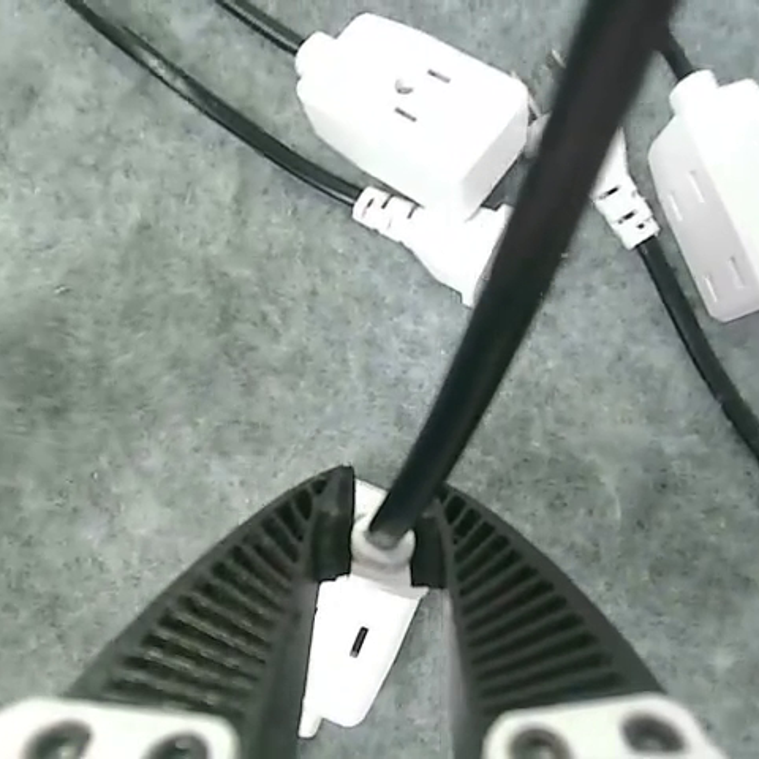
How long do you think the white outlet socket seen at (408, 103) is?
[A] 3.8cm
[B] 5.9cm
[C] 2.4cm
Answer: B
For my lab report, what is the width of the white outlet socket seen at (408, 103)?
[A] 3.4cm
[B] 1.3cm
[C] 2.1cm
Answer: A
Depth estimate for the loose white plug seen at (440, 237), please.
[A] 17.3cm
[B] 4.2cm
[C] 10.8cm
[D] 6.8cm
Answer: A
